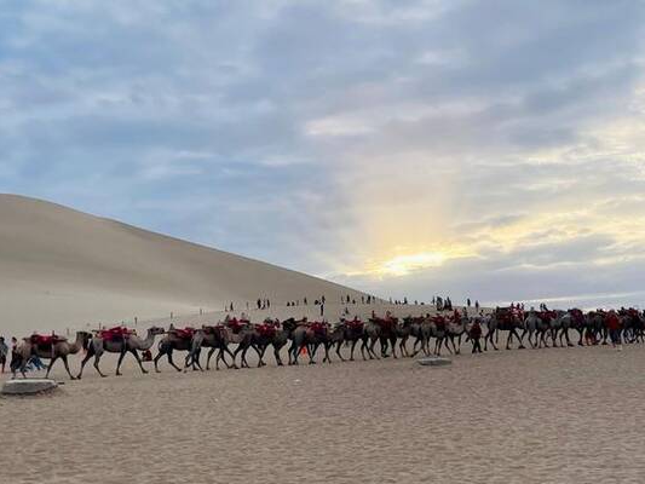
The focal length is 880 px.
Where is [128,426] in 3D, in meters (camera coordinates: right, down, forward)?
(-4.03, 3.85, 18.53)

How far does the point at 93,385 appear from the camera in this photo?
29.0 metres

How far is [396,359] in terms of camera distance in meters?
37.8

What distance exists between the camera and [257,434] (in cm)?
1666

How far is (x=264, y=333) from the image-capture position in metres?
36.8

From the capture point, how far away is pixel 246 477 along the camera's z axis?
12414mm

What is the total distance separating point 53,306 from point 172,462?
65.0m

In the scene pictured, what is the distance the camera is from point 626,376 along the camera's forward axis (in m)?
25.1

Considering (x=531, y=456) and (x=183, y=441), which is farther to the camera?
(x=183, y=441)

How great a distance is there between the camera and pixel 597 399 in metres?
19.8

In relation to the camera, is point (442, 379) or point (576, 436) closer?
point (576, 436)

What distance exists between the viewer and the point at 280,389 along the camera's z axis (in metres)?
25.9

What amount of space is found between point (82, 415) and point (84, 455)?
5.96m

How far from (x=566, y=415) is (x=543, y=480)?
6.44 m

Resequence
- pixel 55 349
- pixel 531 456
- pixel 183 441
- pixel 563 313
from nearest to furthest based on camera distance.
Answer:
pixel 531 456
pixel 183 441
pixel 55 349
pixel 563 313

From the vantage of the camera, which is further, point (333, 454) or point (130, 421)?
point (130, 421)

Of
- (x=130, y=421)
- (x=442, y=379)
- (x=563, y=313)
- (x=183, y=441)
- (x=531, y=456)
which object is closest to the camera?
(x=531, y=456)

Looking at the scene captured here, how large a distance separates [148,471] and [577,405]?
9.85 metres

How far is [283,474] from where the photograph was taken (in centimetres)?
1252

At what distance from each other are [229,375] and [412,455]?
18949 mm

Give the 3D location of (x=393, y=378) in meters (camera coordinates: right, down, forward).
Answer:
(2.27, 4.32, 28.01)

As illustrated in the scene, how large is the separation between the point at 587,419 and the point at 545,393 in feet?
15.7

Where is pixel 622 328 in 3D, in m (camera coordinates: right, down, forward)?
(15.67, 4.52, 45.80)
